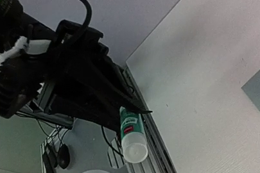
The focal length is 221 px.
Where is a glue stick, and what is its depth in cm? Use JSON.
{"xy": [132, 135], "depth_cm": 15.8}
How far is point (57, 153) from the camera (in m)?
0.855
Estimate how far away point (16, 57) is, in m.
0.158
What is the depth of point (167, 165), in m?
0.498
